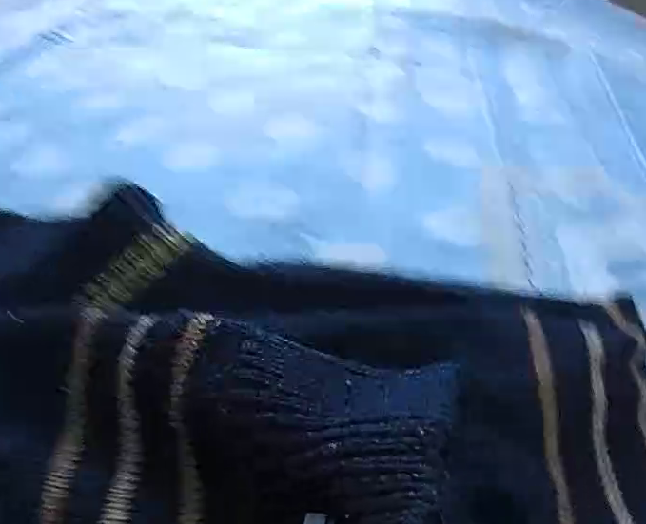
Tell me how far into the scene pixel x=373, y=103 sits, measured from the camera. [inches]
14.5 in.
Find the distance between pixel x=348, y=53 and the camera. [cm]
44.4 cm.
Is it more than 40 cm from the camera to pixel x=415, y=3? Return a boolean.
True
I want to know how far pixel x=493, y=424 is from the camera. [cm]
15.2 cm.
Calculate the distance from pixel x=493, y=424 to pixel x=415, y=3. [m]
0.577 m.
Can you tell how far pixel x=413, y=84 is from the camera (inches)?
15.9 in.
